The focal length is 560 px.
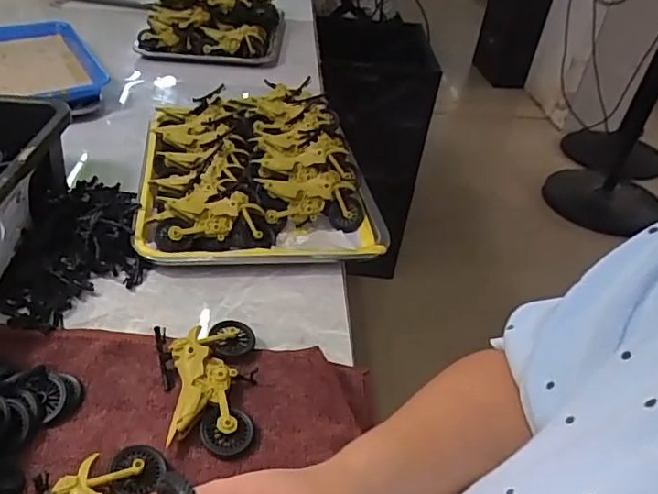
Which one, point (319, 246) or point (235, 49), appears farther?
point (235, 49)

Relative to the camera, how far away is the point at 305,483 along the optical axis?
0.255 meters

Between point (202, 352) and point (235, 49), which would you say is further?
point (235, 49)

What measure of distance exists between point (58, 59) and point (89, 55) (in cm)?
10.9

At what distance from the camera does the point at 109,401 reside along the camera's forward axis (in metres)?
0.396

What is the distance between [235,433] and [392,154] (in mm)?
1280

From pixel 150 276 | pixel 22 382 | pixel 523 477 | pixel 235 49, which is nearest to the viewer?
pixel 523 477

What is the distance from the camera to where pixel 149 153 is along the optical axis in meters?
0.643

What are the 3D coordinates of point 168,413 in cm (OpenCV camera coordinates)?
(-11.9, 12.3, 40.1)

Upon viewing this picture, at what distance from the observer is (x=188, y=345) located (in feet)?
1.379

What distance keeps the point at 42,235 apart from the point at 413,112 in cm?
116.2

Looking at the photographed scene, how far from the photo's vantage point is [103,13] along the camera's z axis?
1.261m

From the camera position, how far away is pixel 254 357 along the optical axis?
1.471 ft

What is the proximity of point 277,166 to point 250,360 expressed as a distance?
249mm

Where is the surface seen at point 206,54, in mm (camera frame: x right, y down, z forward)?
(-229, -354, 1002)

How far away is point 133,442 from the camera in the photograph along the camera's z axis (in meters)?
0.371

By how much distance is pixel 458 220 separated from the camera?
2.044m

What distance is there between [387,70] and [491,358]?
1.169 m

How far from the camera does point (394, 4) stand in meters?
1.815

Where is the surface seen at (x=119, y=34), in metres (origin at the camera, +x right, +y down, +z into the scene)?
(-0.479, -0.484, 1.212)

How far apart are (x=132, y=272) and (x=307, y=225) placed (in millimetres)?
197

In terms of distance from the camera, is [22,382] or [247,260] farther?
[247,260]

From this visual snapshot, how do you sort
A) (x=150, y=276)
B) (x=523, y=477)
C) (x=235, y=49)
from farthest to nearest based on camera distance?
1. (x=235, y=49)
2. (x=150, y=276)
3. (x=523, y=477)
